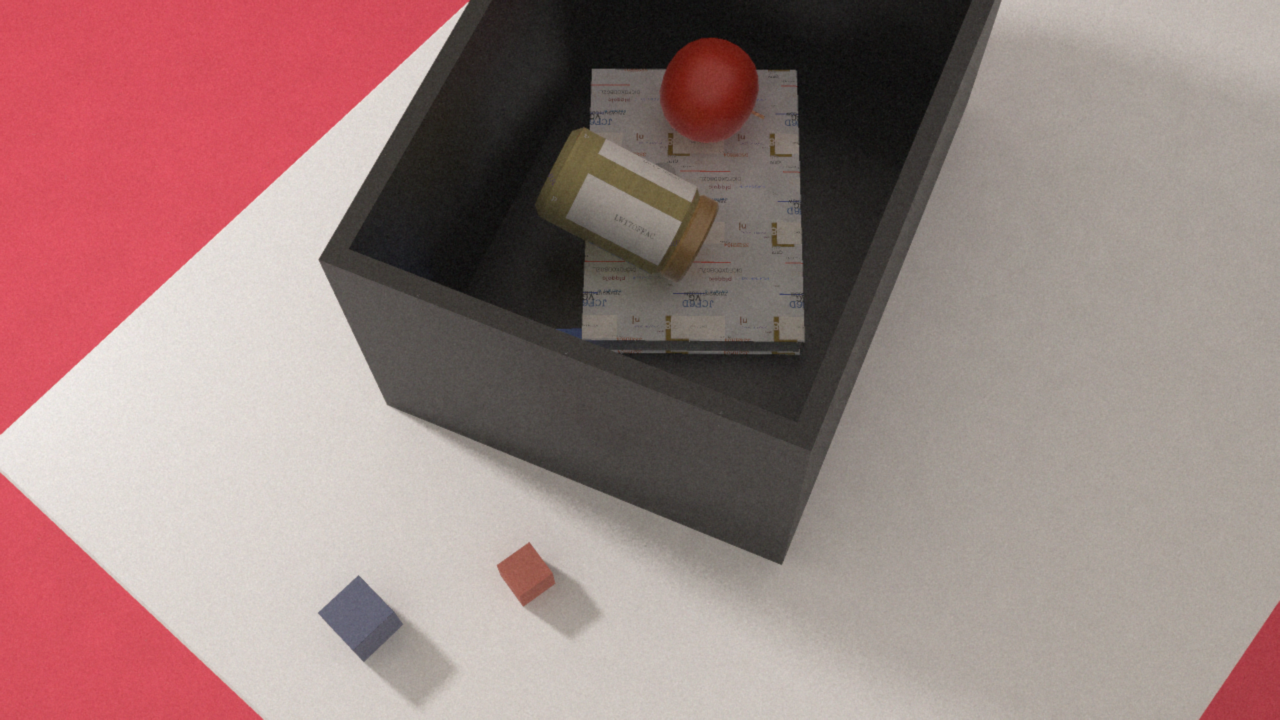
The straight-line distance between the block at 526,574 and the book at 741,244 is eleven inches.
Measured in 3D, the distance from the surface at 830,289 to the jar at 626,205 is seven inches.
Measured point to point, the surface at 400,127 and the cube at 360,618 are twelve inches apart.
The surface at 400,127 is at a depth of thirty-four inches.
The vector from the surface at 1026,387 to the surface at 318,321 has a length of twenty inches.
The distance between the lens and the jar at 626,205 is thirty-eight inches.
